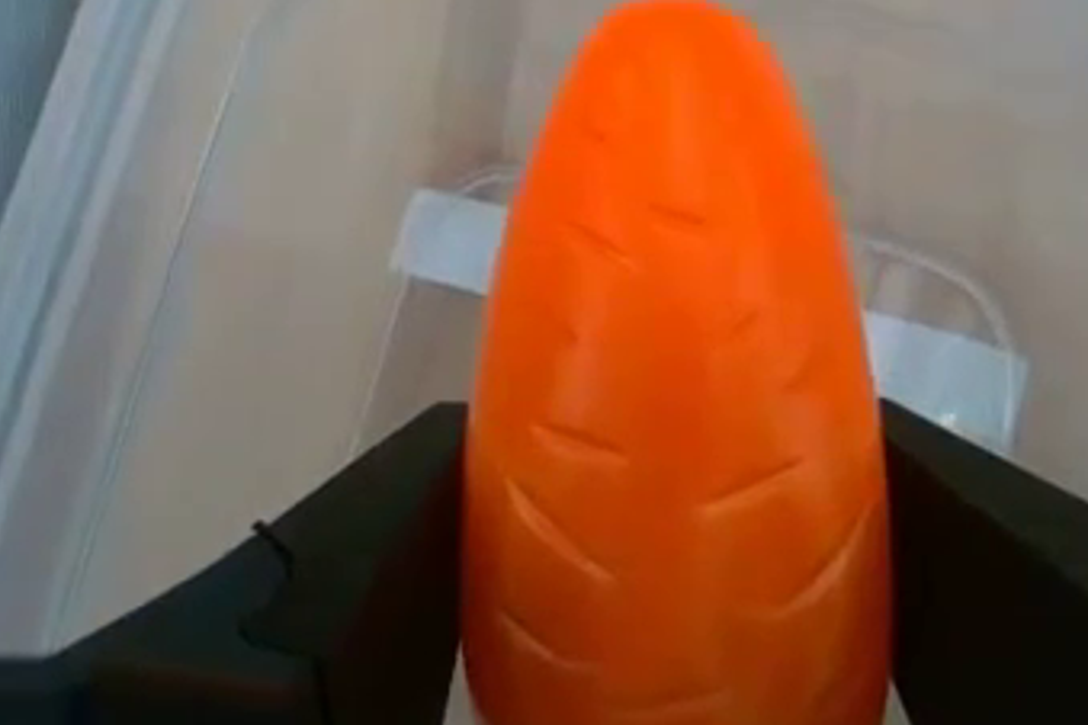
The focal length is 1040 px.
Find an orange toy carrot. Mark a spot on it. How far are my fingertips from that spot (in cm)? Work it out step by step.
Where the fingertips would meet: pixel (658, 440), depth ≈ 10.9 cm
Orange toy carrot: pixel (675, 614), depth ≈ 7.7 cm
Forward = object depth - fingertip depth = 7.7 - 10.9 = -3.2 cm
Right of the fingertips ≈ -0.2 cm
Down from the fingertips ≈ 0.7 cm
Total distance = √(forward² + right² + down²) = √((-3.2)² + (-0.2)² + 0.7²) = 3.3 cm
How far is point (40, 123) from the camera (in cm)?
13.6
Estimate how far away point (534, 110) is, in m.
0.134
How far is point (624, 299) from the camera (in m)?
0.080
